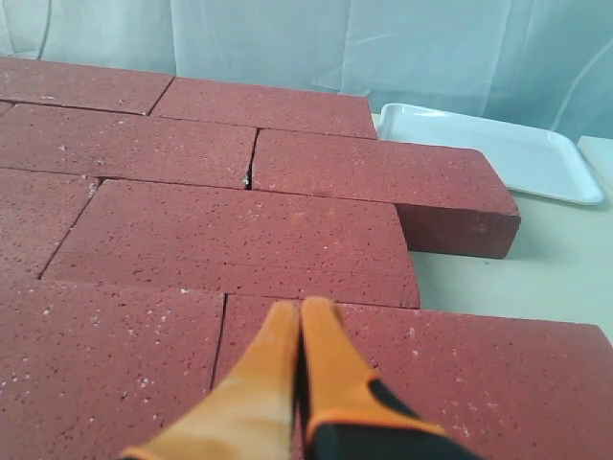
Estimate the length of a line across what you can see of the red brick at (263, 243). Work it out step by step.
Real size: about 23.6 cm
Edges: (73, 229), (408, 255)
Size in pixels = sqrt((408 - 73)^2 + (255 - 229)^2) = 336 px
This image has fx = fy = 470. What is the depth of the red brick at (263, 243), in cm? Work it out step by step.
Distance from the camera = focal length * real size / size in pixels = 470 * 23.6 / 336 = 33.0 cm
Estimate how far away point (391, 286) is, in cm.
31.5
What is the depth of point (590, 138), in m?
0.660
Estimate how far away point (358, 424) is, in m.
0.067
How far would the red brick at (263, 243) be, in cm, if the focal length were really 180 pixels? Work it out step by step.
Distance from the camera = focal length * real size / size in pixels = 180 * 23.6 / 336 = 12.6 cm
